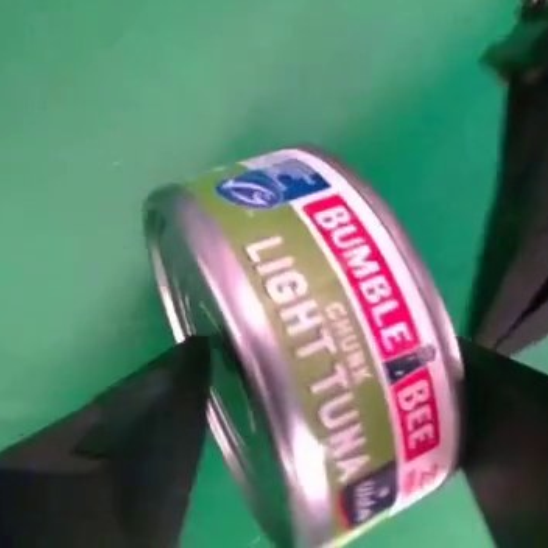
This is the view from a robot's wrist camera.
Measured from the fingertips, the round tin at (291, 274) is 0.037 metres away.
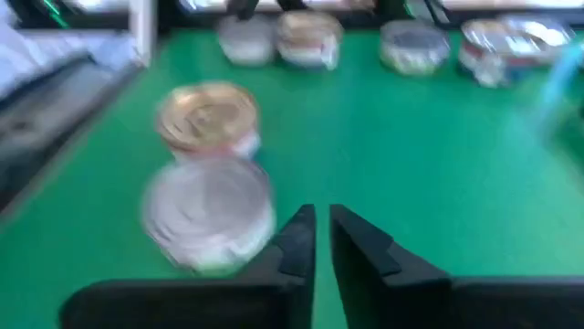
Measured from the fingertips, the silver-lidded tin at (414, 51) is 0.324 metres away.
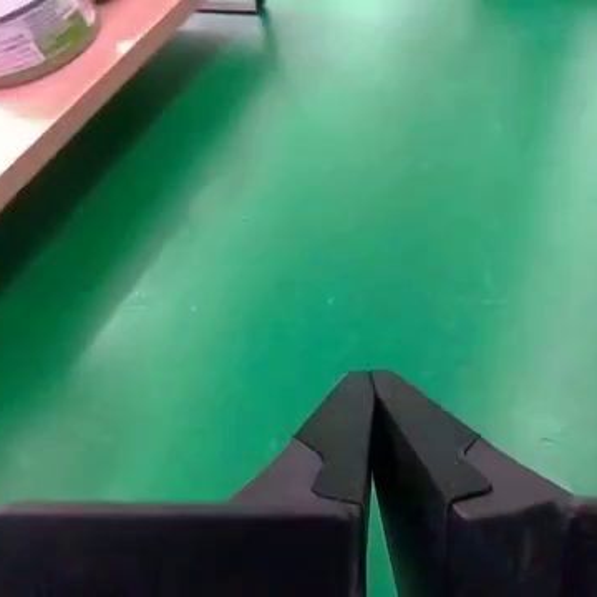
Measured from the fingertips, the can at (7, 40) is 0.270 metres away.
